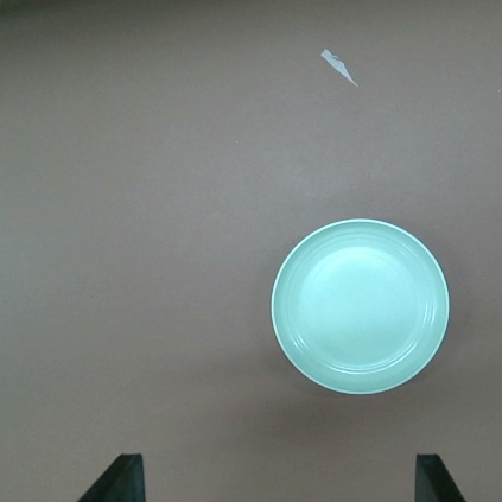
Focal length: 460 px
(1) up or down, gripper frame, gripper line to the green plate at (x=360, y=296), how far
Options: 1 in down | 1 in up
Solution: 1 in up
(2) What forward advance puts the fingertips level with the green plate?
Options: 5 in | 15 in | 3 in | 8 in
Solution: 15 in
(3) You're trying to reach the green plate. Move left or right?
Options: left | right
Solution: right
